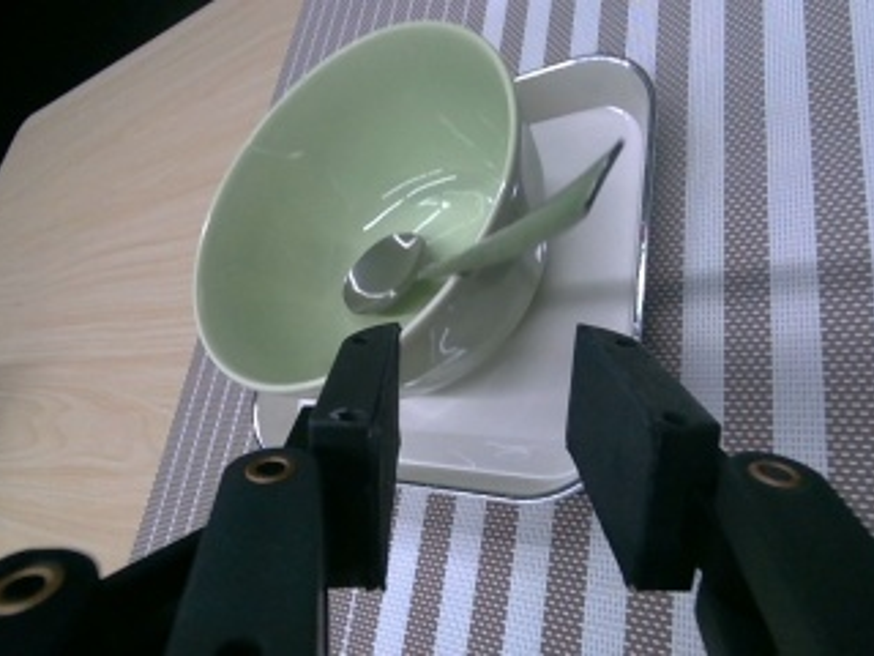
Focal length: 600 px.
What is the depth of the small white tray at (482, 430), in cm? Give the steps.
Physical size ~ 15.0 cm
Edge pixels: (474, 493), (628, 64)
Size in pixels = sqrt((628 - 474)**2 + (493 - 64)**2) = 456 px
Depth = focal length * physical size / size in pixels = 600 * 15.0 / 456 = 19.7 cm
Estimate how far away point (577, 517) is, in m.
0.168
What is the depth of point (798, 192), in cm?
16.7
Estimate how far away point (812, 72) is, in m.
0.177
